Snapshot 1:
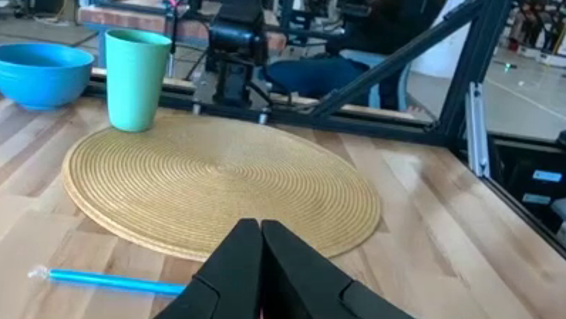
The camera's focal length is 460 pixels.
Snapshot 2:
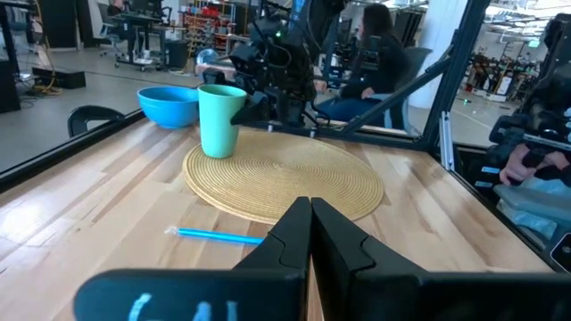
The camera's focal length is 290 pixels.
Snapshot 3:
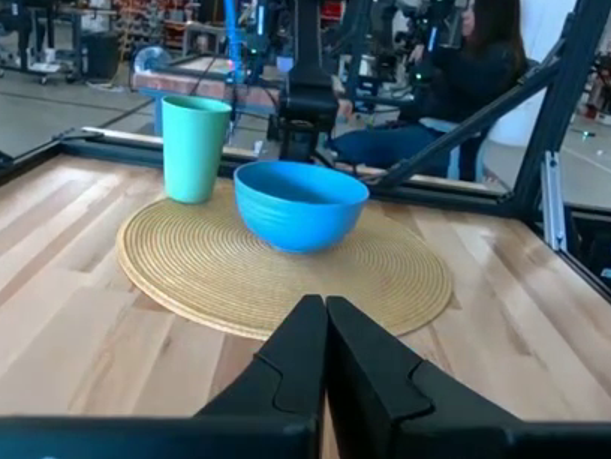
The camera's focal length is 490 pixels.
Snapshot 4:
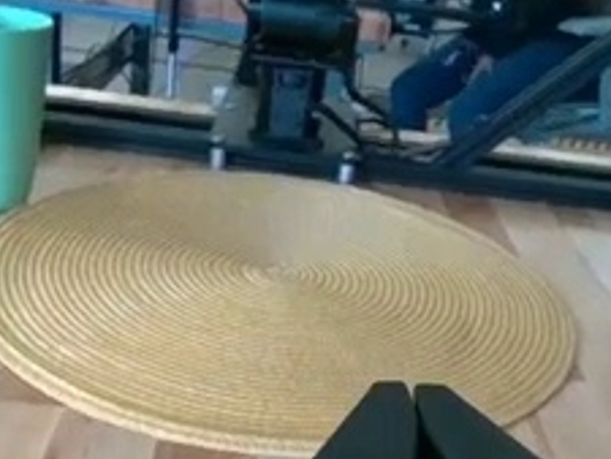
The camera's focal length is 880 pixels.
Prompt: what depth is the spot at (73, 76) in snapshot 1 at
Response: About 627 mm.

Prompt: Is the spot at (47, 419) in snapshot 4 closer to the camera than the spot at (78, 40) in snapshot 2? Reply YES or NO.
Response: YES.

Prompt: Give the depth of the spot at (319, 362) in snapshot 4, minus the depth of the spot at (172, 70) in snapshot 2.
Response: -4135 mm.

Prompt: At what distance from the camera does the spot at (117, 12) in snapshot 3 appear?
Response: About 4364 mm.

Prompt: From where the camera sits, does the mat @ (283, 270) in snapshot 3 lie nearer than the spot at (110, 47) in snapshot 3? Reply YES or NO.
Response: YES.

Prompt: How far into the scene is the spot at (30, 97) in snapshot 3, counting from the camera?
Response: About 4420 mm.

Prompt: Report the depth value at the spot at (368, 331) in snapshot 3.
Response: About 87 mm.

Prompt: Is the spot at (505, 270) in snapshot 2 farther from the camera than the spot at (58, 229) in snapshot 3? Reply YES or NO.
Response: NO.

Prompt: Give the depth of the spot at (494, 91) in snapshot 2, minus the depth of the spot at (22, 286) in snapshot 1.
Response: 3578 mm.

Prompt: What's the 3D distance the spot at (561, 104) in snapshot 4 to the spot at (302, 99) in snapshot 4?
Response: About 227 mm.

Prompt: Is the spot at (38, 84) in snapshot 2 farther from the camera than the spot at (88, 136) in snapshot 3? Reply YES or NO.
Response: YES.

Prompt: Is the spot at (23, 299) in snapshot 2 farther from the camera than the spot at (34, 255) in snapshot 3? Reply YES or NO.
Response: NO.

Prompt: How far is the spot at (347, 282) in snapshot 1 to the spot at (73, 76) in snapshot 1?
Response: About 648 mm.

